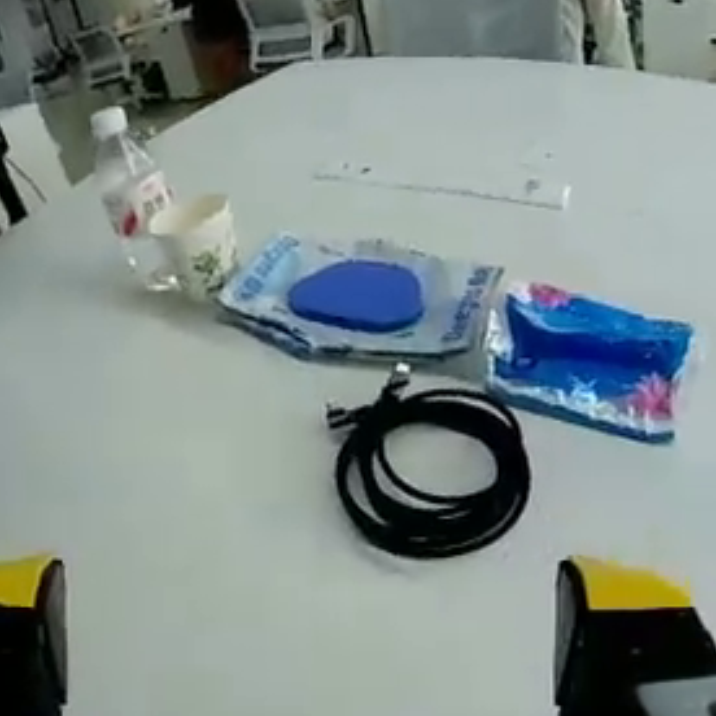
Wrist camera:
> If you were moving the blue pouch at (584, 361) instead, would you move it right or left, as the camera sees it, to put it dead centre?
left
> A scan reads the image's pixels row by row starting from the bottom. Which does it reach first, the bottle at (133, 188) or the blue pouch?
the blue pouch
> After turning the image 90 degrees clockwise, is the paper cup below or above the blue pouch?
above
